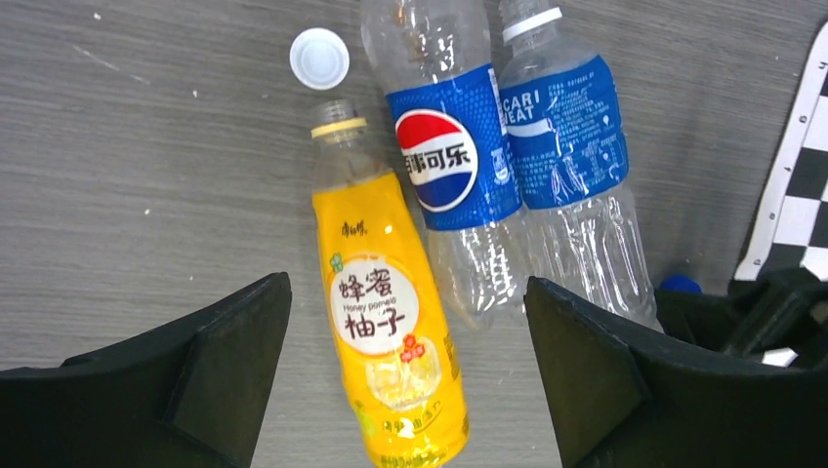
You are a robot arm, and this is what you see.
**Question:** A card covers exactly one half of the image, right or left. Which half must it be if the part of the chessboard located at (x=789, y=236) is showing?
(1) left
(2) right
**Answer:** 1

**Question:** If you slide a card upward over the picture from the bottom, which of the yellow bottle located at (x=389, y=327) or the Pepsi bottle located at (x=427, y=41) disappears later?
(1) the yellow bottle
(2) the Pepsi bottle
**Answer:** 2

**Question:** If the photo were rotated a quarter turn clockwise, would the chessboard located at (x=789, y=236) end up nearer the top or bottom?
(1) top
(2) bottom
**Answer:** 2

